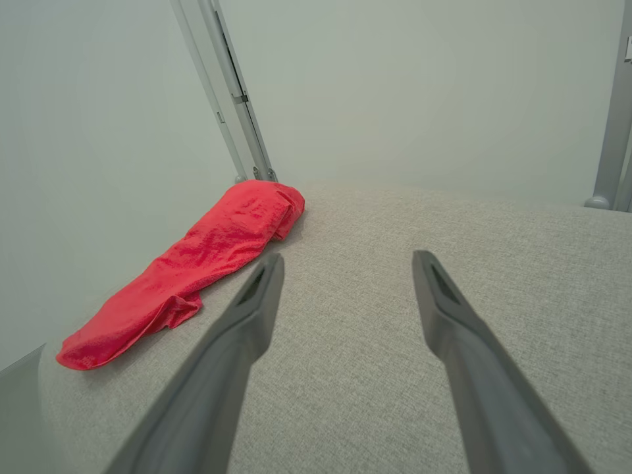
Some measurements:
Q: Is pixel 494,129 nearer the camera than pixel 122,338 is?
(A) Yes
(B) No
A: B
Q: How much is the distance from pixel 142,249 to pixel 544,385?
(A) 641 millimeters
(B) 1065 millimeters
A: B
Q: What is the depth value of pixel 544,385?
(A) 182 millimeters
(B) 310 millimeters
A: A
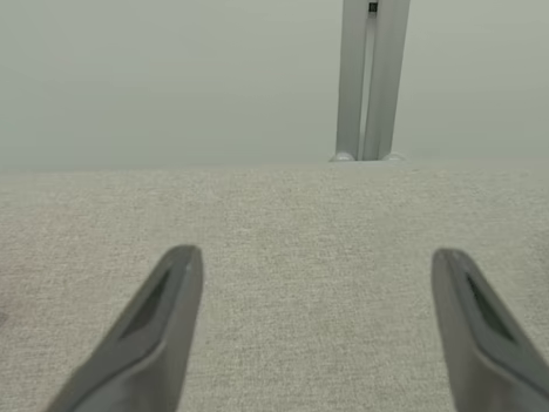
Q: Is pixel 385,98 nearer the camera than pixel 117,399 is?
(A) Yes
(B) No
A: B
Q: How much is the distance from pixel 117,399 to pixel 246,133?
(A) 1421 millimeters
(B) 491 millimeters
(C) 699 millimeters
(D) 997 millimeters
A: C
Q: What is the depth value of pixel 547,208?
(A) 668 millimeters
(B) 381 millimeters
A: B
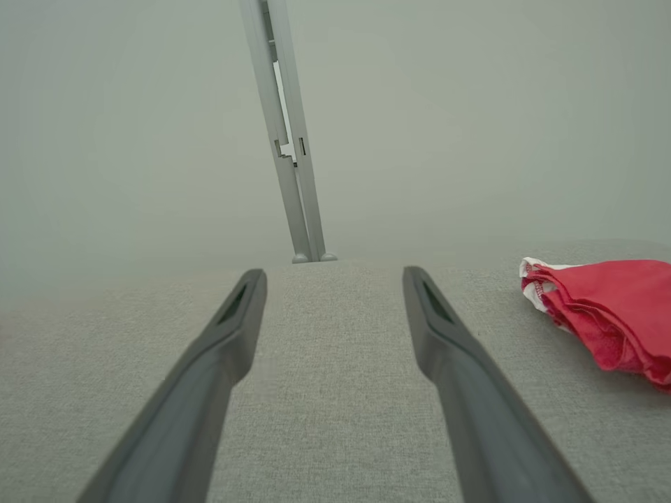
Q: Is pixel 556,327 nearer the camera than pixel 514,159 is?
(A) Yes
(B) No
A: A
Q: How much is the distance from pixel 476,165 to pixel 657,286?
(A) 447 millimeters
(B) 213 millimeters
A: A
Q: What is the depth value of pixel 579,293?
(A) 530 millimeters
(B) 274 millimeters
A: B
